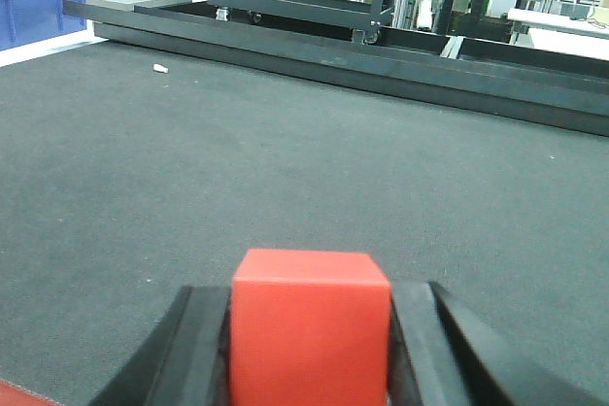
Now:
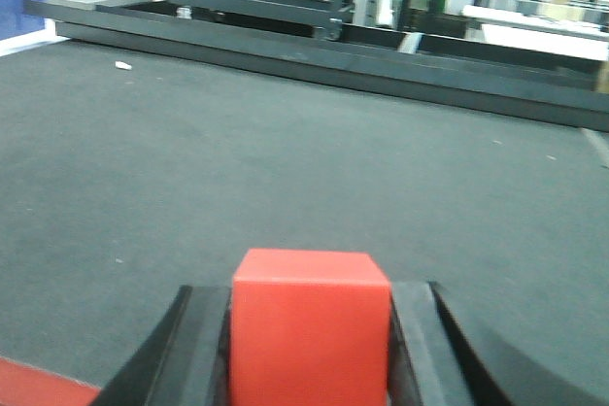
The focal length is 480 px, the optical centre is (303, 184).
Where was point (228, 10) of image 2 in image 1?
[265, 12]
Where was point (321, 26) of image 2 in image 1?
[360, 29]
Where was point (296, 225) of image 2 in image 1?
[335, 246]
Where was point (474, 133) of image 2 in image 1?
[525, 147]
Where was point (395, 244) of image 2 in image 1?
[443, 271]
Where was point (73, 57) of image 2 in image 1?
[111, 59]
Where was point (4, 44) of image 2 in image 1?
[44, 44]
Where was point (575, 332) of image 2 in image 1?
out of view
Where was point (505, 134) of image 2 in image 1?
[560, 149]
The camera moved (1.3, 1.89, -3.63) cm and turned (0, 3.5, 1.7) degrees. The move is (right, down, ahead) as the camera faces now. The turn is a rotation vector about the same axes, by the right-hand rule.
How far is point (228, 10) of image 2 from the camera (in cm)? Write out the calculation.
Same point in image 1: (265, 12)
Lens distortion: small
With the camera's turn undone = (265, 12) rotated by (0, -3.5, -1.7) degrees = (230, 12)
Shift in x = 230 - 228 = 2 px, too small to triangulate
Depth by eye ≈ 178.4 cm
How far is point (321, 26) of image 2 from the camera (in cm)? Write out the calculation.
Same point in image 1: (360, 29)
Lens distortion: small
With the camera's turn undone = (360, 29) rotated by (0, -3.5, -1.7) degrees = (326, 29)
Shift in x = 326 - 321 = 5 px, too small to triangulate
Depth by eye ≈ 170.8 cm
